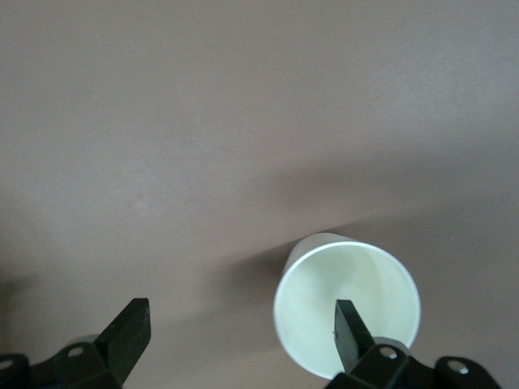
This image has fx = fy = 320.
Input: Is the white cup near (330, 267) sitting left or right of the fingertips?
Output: Right, that's it.
